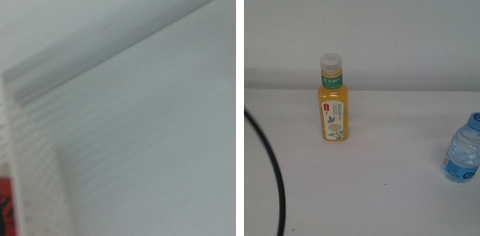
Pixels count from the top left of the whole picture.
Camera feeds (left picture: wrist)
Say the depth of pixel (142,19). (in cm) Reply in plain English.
Pixel (142,19) sits 59.3 centimetres from the camera.
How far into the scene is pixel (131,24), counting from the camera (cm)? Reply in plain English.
The range from the camera to pixel (131,24) is 59.4 centimetres.
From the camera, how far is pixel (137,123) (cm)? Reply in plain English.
The range from the camera to pixel (137,123) is 48.2 centimetres.
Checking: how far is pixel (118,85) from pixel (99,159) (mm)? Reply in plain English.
The straight-line distance between pixel (118,85) and pixel (99,159) is 115 millimetres.
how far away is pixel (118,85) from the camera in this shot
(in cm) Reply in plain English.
From the lens, pixel (118,85) is about 52.7 centimetres away.
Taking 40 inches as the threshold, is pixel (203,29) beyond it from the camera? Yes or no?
No
